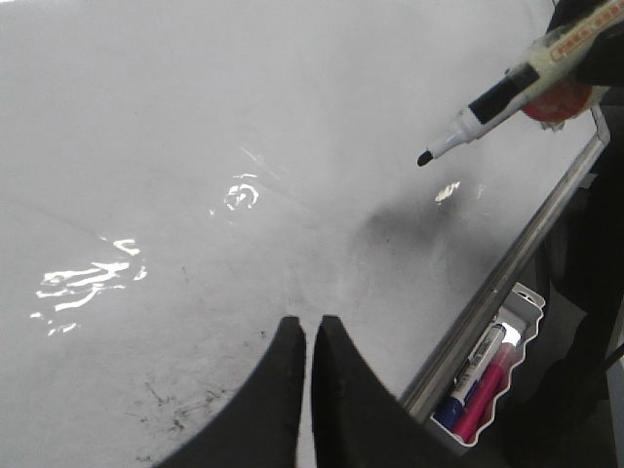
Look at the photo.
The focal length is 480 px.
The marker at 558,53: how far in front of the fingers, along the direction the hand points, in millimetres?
103 mm
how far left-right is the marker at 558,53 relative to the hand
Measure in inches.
3.9 in to the right
